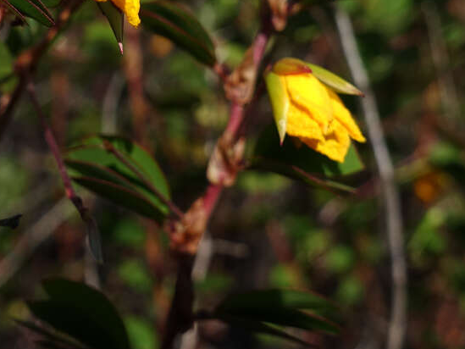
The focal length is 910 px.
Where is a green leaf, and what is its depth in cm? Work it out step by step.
Position in the image: (279, 309)
Edges: (218, 304), (334, 315)
Size in pixels = √((334 − 218)² + (315 − 304)²) = 117 px
Actual size ≈ 1.9 cm
Distance = focal length × actual size / size in pixels = 910 × 1.9 / 117 = 14.8 cm
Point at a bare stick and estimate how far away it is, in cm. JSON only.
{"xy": [390, 225], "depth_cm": 20.9}
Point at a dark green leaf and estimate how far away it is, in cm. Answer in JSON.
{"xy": [84, 318], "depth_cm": 15.2}
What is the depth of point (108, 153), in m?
0.148
